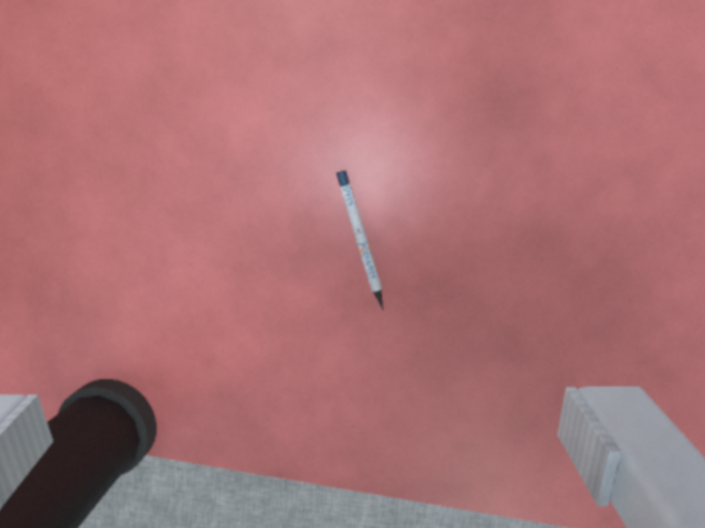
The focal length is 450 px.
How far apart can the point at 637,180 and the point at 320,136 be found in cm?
24.9

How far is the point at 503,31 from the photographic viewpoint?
0.332m

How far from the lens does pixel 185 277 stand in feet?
1.320

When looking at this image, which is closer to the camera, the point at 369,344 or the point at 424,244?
the point at 424,244

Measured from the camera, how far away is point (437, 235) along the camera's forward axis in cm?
37.2

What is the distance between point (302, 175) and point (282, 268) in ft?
0.269

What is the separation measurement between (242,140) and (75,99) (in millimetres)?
151

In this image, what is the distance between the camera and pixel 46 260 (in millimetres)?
412

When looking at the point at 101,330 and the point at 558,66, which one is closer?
the point at 558,66

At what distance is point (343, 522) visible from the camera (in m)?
1.389

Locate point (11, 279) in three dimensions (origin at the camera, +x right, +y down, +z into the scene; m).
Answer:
(-0.318, 0.014, 0.419)

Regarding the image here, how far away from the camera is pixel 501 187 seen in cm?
35.9

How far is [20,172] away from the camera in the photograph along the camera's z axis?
0.395m

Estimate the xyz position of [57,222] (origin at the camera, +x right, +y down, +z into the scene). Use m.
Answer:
(-0.266, -0.038, 0.402)

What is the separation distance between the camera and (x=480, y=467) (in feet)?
1.365

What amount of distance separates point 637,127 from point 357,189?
0.218m
